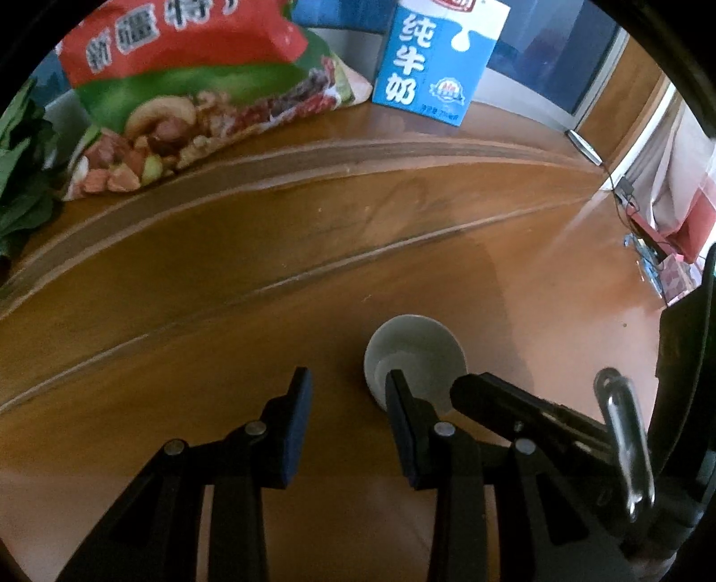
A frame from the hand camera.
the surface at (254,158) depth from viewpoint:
3.9 inches.
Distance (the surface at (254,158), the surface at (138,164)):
2.0 inches.
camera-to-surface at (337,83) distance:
4.2 inches.
